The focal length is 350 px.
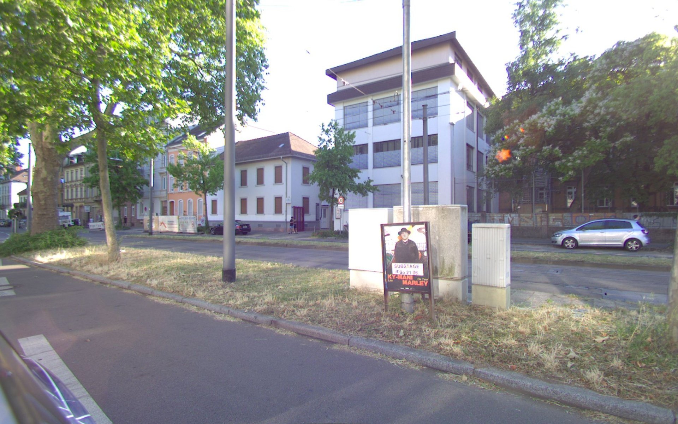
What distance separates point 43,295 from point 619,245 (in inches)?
877

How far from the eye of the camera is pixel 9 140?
20.0 metres

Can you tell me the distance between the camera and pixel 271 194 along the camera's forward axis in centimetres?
3856

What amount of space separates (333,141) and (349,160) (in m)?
1.93

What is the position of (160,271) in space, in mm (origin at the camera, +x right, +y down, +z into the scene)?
(-4074, 1384, 8301)

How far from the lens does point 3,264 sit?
12.1 m

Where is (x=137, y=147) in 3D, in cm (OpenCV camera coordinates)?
(-596, -187, 1069)

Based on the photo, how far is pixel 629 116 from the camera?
17.4 meters

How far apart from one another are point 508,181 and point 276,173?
74.8ft

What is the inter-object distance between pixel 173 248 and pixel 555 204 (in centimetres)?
3908

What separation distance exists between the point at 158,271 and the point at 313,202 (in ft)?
104

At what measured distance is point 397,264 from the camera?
20.1ft

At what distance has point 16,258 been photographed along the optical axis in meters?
13.0

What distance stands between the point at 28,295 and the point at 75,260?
4.45 metres

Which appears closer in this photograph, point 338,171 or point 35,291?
point 35,291

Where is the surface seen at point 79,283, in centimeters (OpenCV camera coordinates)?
(-590, 163, 816)

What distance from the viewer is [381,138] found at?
30883mm

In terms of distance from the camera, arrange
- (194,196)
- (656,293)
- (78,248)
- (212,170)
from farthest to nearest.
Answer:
(194,196)
(212,170)
(78,248)
(656,293)

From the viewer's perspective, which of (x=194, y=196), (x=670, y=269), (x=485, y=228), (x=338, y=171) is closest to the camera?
(x=485, y=228)

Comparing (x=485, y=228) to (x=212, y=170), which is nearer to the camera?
(x=485, y=228)

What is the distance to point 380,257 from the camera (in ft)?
19.7

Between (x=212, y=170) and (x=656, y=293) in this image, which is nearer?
(x=656, y=293)

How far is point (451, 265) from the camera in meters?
5.23
